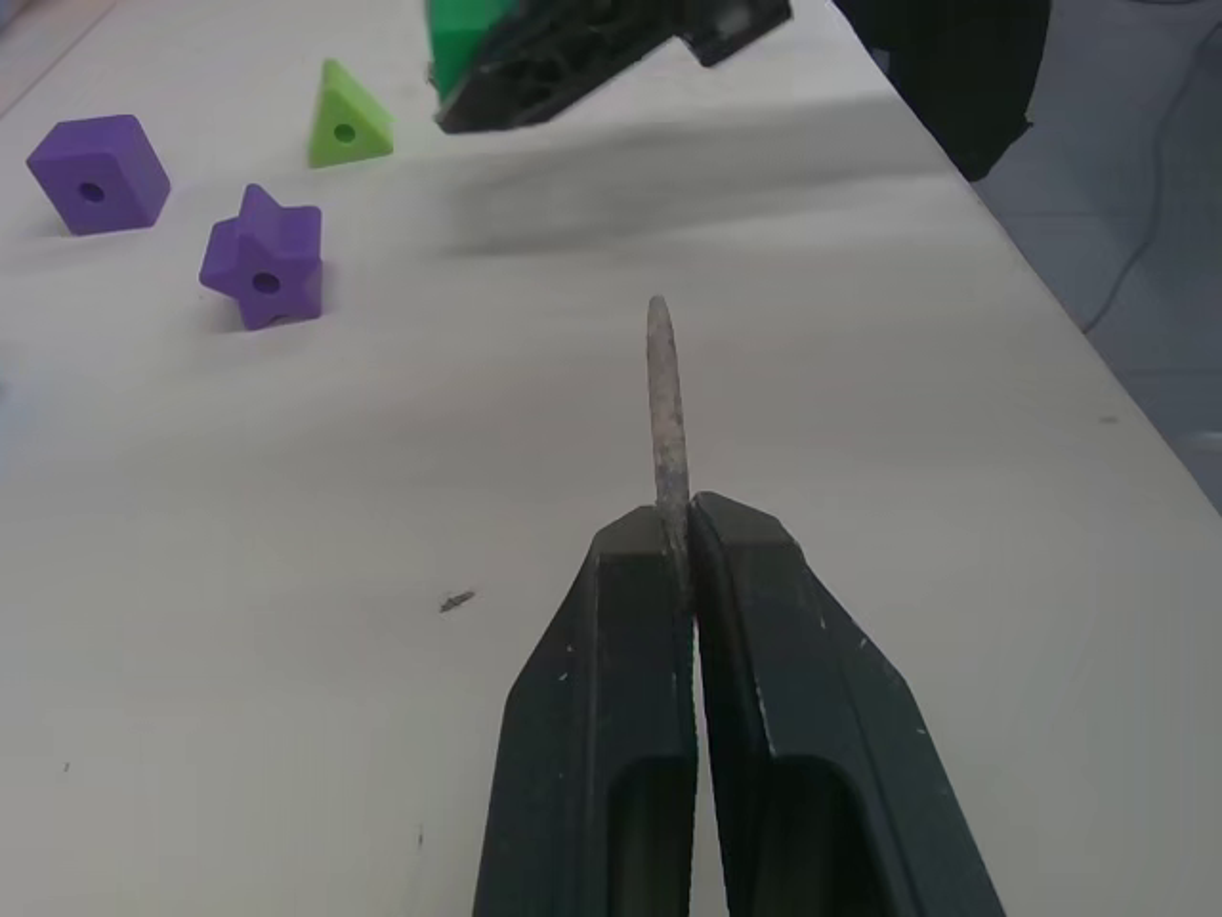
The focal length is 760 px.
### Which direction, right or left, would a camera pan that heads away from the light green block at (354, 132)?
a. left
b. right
b.

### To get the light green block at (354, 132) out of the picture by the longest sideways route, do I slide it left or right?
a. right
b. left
a.

